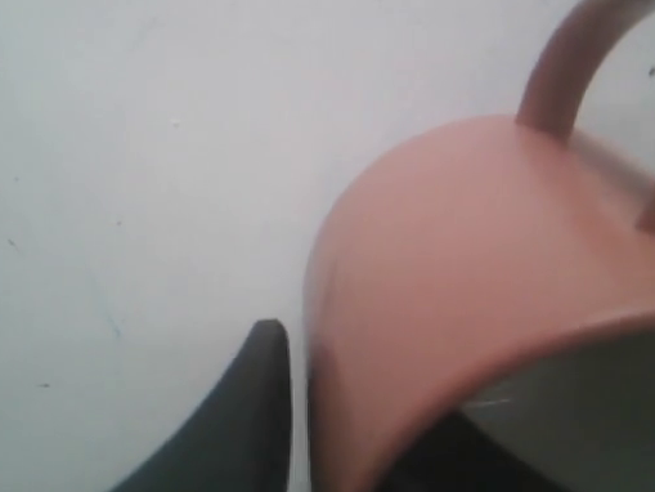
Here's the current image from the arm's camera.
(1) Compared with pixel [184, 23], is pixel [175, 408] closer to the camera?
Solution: no
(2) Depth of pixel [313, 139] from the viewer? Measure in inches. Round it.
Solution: 6 inches
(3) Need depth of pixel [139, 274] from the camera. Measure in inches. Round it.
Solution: 6 inches
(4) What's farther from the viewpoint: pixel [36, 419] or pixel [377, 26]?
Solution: pixel [36, 419]
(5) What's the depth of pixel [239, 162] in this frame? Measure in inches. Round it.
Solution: 6 inches
